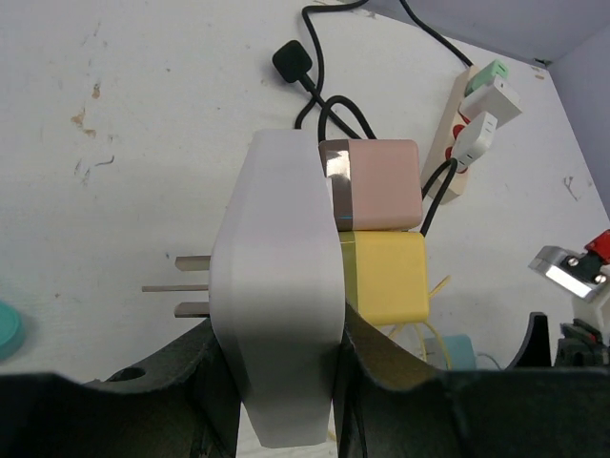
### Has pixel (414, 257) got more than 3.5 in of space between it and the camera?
yes

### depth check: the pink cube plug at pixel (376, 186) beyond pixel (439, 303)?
no

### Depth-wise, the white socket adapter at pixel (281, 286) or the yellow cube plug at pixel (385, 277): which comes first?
The white socket adapter.

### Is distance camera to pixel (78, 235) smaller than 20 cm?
no

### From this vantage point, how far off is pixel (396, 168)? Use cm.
Somewhere near 16.1 cm.

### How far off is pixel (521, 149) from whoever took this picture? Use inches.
Somewhere near 23.4 in.

